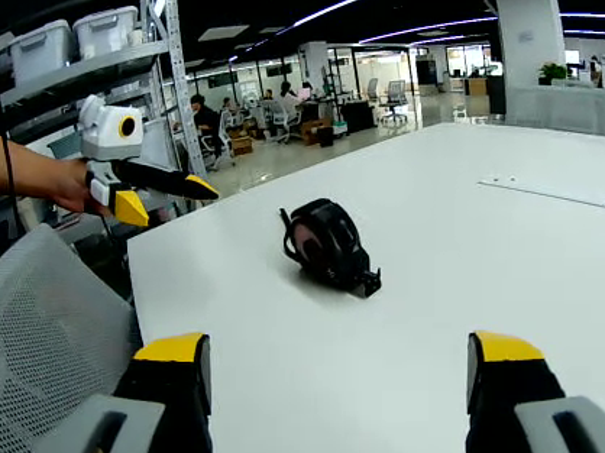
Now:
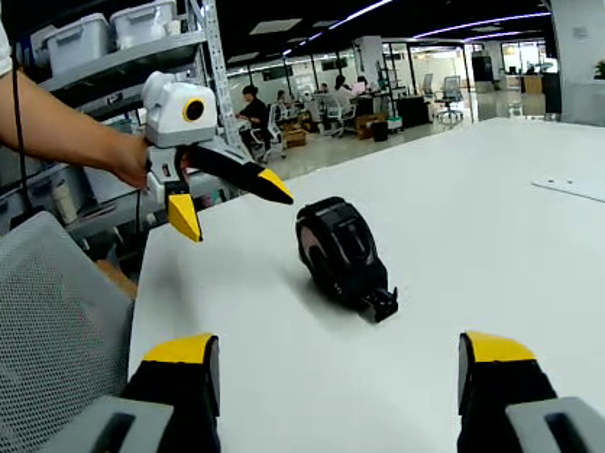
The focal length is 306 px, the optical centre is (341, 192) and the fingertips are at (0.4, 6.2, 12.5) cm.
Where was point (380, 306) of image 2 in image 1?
[368, 284]
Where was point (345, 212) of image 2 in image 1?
[334, 209]
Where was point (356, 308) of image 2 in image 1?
[346, 288]
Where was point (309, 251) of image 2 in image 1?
[302, 244]
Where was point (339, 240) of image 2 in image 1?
[333, 233]
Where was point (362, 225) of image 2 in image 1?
[348, 219]
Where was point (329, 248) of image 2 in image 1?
[324, 240]
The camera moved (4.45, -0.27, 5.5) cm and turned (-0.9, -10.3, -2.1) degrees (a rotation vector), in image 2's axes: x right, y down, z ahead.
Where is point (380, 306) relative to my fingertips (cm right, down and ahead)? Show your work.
Match in image 1: (368, 284)
Lens distortion: small
With the camera's turn undone = (368, 284) rotated by (0.9, 10.3, 2.1) degrees = (421, 284)
Shift in x = 421 - 380 = 41 px
Pixels from centre = 421 - 341 = 80 px
Depth = (focal length * move right - pixels from centre * move ahead) / shift = (306 * 4.45 - 80 * 5.5) / 41 = (1361.7 - 440) / 41 = 921.7 / 41 = 22.5 cm
Right of the camera ≈ 3.0 cm
Down from the camera ≈ 8.8 cm
Offset = (right, down, depth) - fingertips = (3.0, 8.8, 22.5) - (0.4, 6.2, 12.5) = (2.6, 2.6, 10.0) cm
Between the fingers? no
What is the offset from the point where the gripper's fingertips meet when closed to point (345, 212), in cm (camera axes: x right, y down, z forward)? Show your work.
Match in image 1: (334, 209)
Lens distortion: small
With the camera's turn undone = (334, 209) rotated by (0.9, 10.3, 2.1) degrees = (389, 205)
Shift in x = 389 - 345 = 44 px
Pixels from centre = 389 - 341 = 48 px
Depth = (focal length * move right - pixels from centre * move ahead) / shift = (306 * 4.45 - 48 * 5.5) / 44 = (1361.7 - 264) / 44 = 1097.7 / 44 = 24.9 cm
Right of the camera = (x - centre x) * depth / focal length = (345 - 341) * 24.9 / 306 = 0.3 cm
Down from the camera = (y - centre y) * depth / focal length = (212 - 192) * 24.9 / 306 = 1.6 cm
Offset = (right, down, depth) - fingertips = (0.3, 1.6, 24.9) - (0.4, 6.2, 12.5) = (-0.1, -4.6, 12.4) cm
Between the fingers? no
